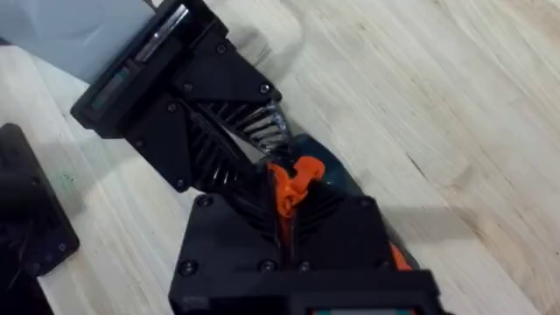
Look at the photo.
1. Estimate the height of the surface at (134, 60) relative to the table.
About 21.2 centimeters.
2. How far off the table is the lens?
About 36.9 centimeters.
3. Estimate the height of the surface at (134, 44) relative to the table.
About 21.6 centimeters.
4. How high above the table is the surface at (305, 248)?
About 25.6 centimeters.
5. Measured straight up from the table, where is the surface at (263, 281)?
About 27.7 centimeters.
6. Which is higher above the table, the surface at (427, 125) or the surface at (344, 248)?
The surface at (344, 248).
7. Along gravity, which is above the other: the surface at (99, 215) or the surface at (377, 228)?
The surface at (377, 228).
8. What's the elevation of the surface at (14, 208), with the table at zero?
About 3.1 centimeters.
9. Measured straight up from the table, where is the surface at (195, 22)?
About 20.8 centimeters.
